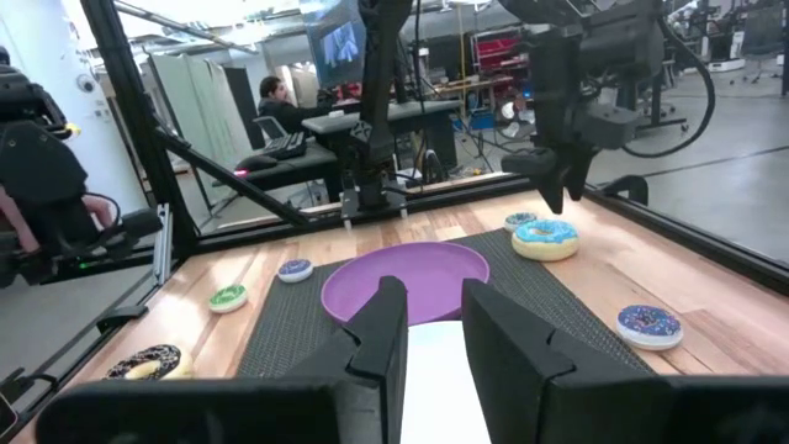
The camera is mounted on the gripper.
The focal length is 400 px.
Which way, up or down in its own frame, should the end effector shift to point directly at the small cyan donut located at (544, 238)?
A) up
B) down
B
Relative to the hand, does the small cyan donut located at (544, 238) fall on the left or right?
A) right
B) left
A
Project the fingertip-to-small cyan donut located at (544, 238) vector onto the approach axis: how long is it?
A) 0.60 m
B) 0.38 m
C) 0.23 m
B
